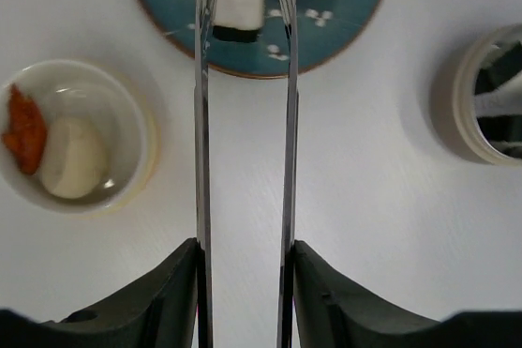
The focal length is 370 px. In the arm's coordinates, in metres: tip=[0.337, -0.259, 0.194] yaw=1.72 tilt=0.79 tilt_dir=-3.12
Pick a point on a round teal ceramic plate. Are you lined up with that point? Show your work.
Round teal ceramic plate: at (331, 19)
Going straight down, the gripper lands at: (224, 207)
Offset right in the picture ≈ 0.087 m
Offset up in the picture ≈ 0.160 m
Picture right, in the arm's axes = (cos(yaw), sin(yaw)) = (cos(1.72), sin(1.72)) = (-0.149, 0.989)
Picture up, in the arm's axes = (-sin(yaw), cos(yaw)) = (-0.989, -0.149)
Move = offset right × picture right + offset up × picture up = 0.087 × (-0.149, 0.989) + 0.160 × (-0.989, -0.149) = (-0.171, 0.062) m
New position = tip + move = (0.337, -0.259) + (-0.171, 0.062) = (0.166, -0.197) m
Length of the move = √((-0.171)² + 0.062²) = 0.182 m
Lined up (within 0.02 m)? 0.182 ≥ 0.02, so no
